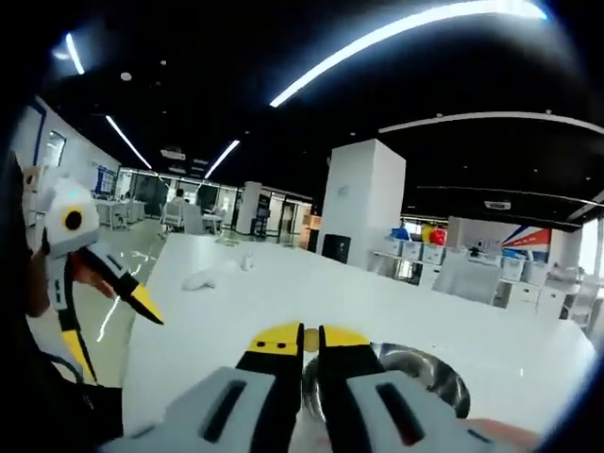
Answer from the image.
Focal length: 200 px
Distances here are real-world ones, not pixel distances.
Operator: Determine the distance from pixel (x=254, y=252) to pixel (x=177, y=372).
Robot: I get 110.0 cm.
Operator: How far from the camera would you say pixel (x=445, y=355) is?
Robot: Pixel (x=445, y=355) sits about 30.9 cm away.
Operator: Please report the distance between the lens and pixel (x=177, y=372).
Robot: About 18.7 cm.
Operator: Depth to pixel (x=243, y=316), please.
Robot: I'd say 43.3 cm.
